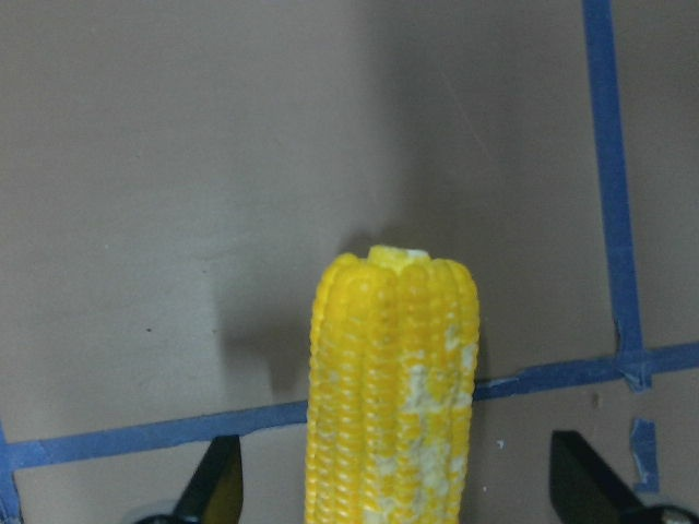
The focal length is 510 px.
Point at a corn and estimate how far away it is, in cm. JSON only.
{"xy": [394, 324], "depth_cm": 14.4}
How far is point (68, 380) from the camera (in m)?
0.189
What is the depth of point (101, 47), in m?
0.171
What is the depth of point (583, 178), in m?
0.181
